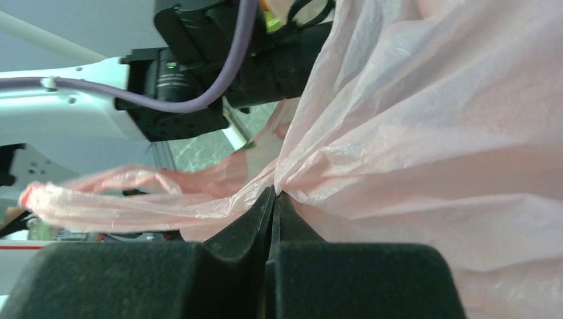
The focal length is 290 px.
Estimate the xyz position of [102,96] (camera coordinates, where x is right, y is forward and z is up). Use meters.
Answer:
(-0.150, 0.232, 0.050)

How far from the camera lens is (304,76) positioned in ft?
0.770

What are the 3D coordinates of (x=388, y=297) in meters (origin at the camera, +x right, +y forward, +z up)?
(0.011, 0.029, -0.014)

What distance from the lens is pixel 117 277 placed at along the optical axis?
31 millimetres

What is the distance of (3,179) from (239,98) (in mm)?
283

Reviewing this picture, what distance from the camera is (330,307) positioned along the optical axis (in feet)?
0.095

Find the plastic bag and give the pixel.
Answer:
(431, 133)

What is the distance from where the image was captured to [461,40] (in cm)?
18.3

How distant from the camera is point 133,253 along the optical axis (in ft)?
0.107

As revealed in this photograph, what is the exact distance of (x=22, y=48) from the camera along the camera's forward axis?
0.562 metres

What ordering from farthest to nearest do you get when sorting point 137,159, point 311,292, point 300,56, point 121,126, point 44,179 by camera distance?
1. point 137,159
2. point 44,179
3. point 121,126
4. point 300,56
5. point 311,292

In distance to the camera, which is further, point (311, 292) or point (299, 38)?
point (299, 38)

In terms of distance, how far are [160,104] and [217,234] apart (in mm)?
167

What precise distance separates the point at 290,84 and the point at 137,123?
0.137 meters

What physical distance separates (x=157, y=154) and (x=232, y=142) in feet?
1.217

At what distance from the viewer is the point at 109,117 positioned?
0.241m

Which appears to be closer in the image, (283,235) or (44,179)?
(283,235)

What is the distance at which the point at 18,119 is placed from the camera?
0.238m
